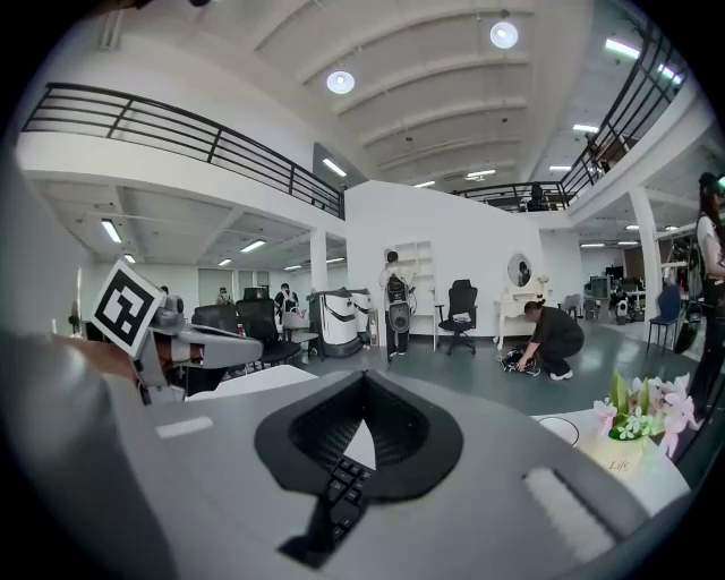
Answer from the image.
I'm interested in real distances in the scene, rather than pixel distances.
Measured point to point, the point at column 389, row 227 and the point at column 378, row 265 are 0.8m apart.
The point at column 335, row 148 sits 3.8m from the camera.
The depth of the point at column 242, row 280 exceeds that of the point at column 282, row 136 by 2.8m.
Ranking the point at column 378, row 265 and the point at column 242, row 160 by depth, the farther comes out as the point at column 378, row 265.
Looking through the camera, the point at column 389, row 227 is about 3.4m away.
